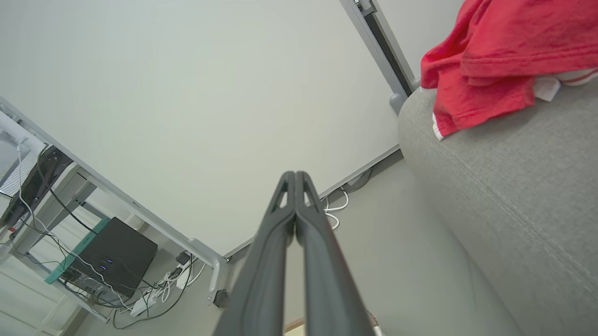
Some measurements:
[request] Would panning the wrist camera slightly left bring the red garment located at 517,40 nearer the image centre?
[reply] no
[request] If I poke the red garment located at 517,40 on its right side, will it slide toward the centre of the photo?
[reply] yes
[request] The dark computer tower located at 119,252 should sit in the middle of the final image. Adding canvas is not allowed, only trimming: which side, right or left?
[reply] right
